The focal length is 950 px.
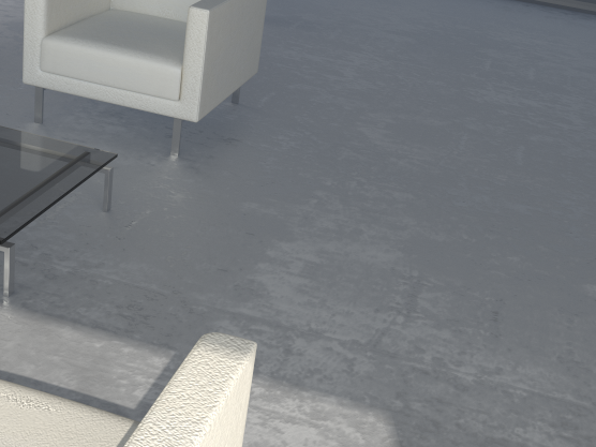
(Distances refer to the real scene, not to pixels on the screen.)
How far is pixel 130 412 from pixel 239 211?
47.5 inches

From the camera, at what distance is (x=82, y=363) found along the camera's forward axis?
7.82 ft

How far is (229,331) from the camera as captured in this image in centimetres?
262

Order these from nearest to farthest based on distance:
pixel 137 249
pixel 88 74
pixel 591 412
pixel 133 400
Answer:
pixel 133 400 < pixel 591 412 < pixel 137 249 < pixel 88 74

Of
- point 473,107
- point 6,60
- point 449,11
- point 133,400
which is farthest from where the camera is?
point 449,11

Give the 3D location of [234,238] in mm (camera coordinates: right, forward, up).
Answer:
(-211, 3134, -49)

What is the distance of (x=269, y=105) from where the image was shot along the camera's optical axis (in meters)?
4.42

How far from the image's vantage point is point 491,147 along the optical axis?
432cm

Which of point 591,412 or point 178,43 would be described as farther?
point 178,43

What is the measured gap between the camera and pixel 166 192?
11.1 ft

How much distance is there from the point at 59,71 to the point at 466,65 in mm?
2731

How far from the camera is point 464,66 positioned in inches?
218

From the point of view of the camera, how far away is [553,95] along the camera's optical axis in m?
5.25

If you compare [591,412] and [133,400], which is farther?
[591,412]

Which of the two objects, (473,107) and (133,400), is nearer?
(133,400)

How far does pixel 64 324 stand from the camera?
253 cm

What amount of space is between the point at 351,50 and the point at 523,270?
8.57 ft

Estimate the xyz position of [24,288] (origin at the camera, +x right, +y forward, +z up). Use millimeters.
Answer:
(-772, 2663, -184)

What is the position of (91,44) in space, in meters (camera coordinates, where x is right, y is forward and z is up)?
(-0.79, 3.61, 0.69)

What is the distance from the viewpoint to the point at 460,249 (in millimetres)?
3309

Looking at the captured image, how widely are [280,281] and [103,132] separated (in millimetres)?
1284

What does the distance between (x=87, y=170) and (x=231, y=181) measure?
27.6 inches

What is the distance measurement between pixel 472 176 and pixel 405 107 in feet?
2.74
